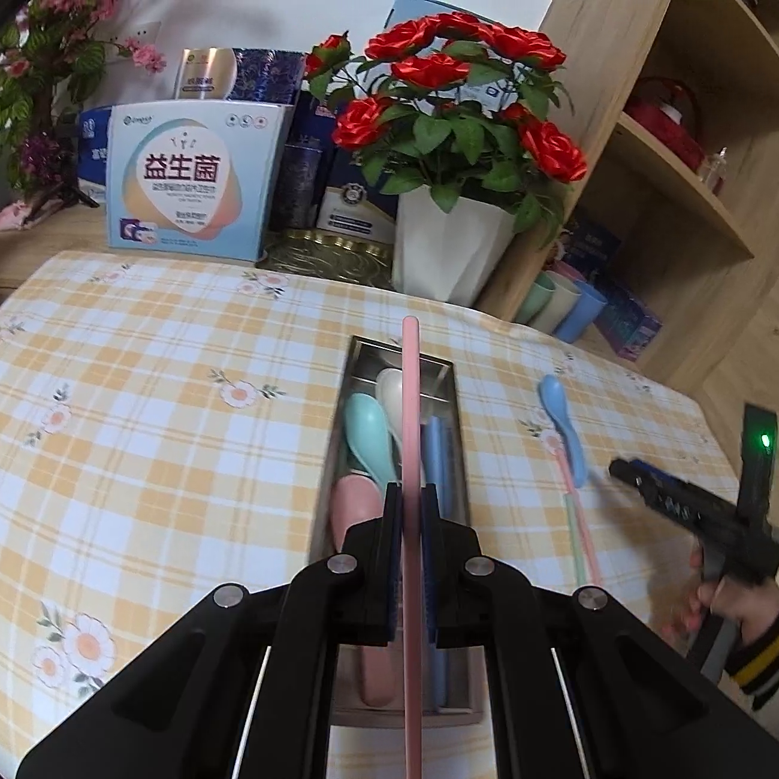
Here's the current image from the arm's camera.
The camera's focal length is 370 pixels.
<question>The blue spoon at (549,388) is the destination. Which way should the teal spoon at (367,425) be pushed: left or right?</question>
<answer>right</answer>
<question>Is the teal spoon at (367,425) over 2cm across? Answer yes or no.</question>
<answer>yes</answer>
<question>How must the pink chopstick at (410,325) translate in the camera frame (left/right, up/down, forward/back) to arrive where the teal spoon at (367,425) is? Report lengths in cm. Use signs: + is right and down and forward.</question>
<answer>-3.3, +5.3, +12.0</answer>
